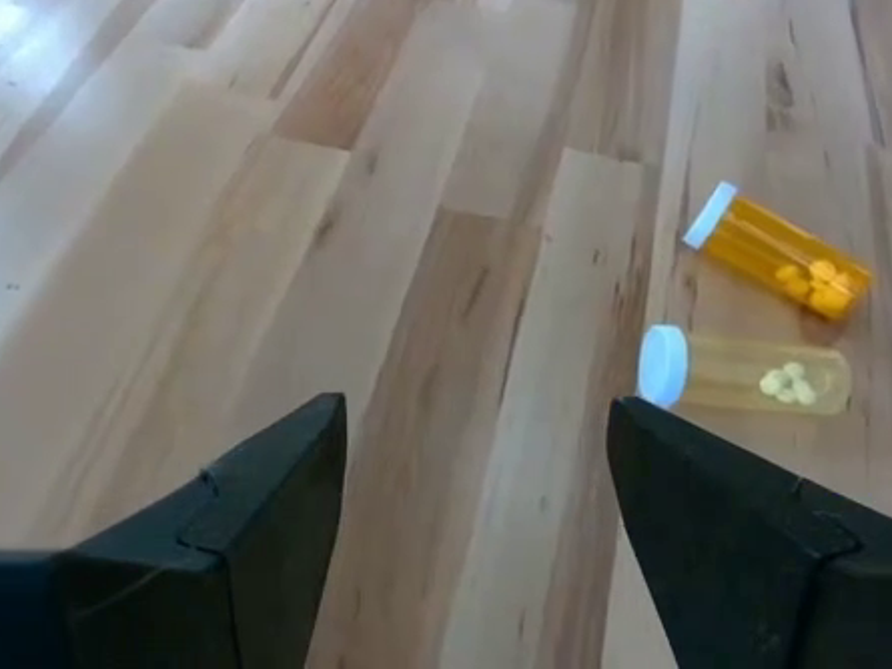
With a gradient filter shading the lower part of the frame, which of the small bottle at pixel (x=740, y=235) or the white cap at pixel (x=664, y=347) receives heavier shading? Answer in JSON.

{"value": "the white cap"}

Sideways bump of the white cap at pixel (x=664, y=347) with the gripper: trailing edge is right or left, camera view? Answer in JSON.

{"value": "left"}

Left or right: which direction should I push the white cap at pixel (x=664, y=347) to widen its gap from the photo's centre line? Answer in JSON.

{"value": "right"}

